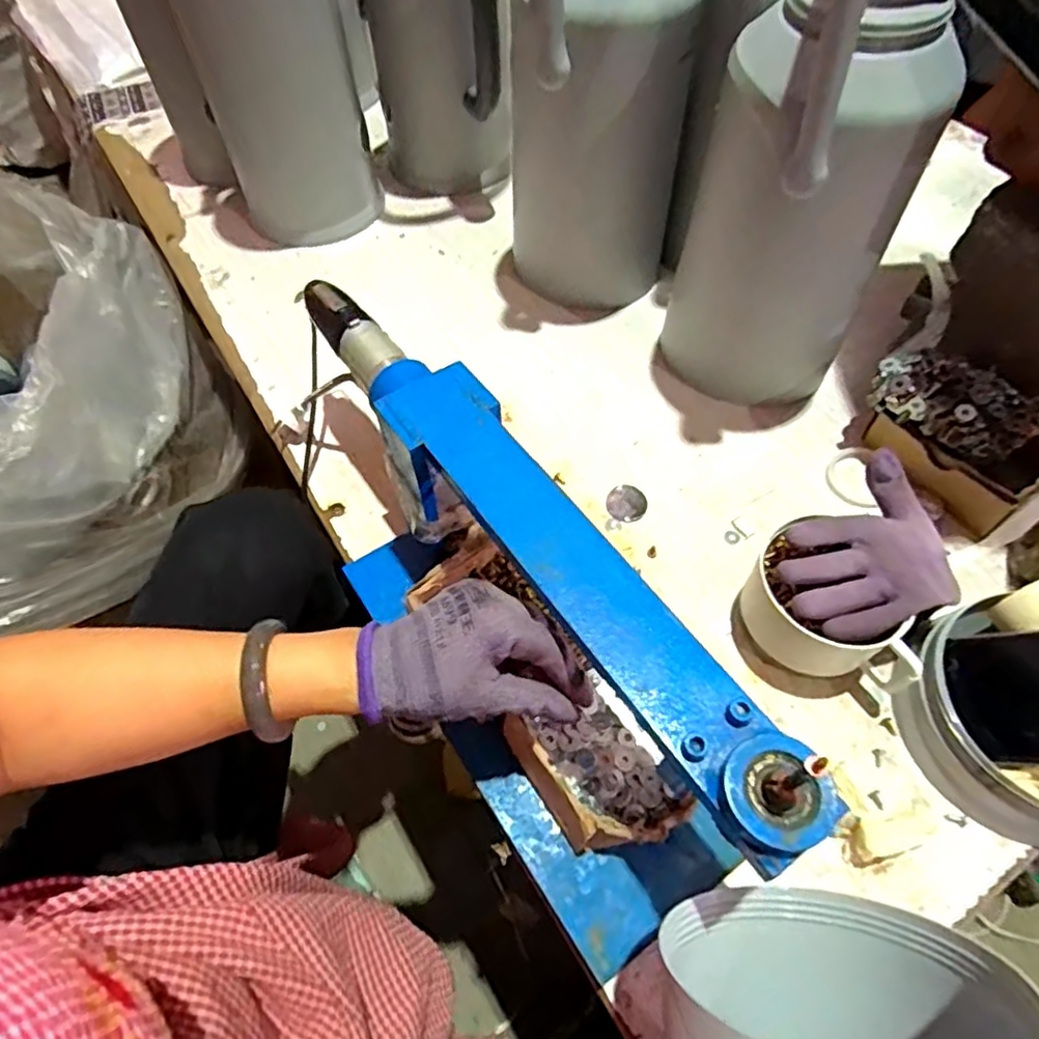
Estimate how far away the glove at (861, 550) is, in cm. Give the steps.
Edge pixels: (875, 450), (947, 605)
Physical span ≈ 12.4 cm
Apparent span = √((947 - 875)² + (605 - 450)²) = 171 px
Focal length ≈ 660 px
Distance from the camera = focal length · physical span / apparent span = 660 · 12.4 / 171 = 47.9 cm
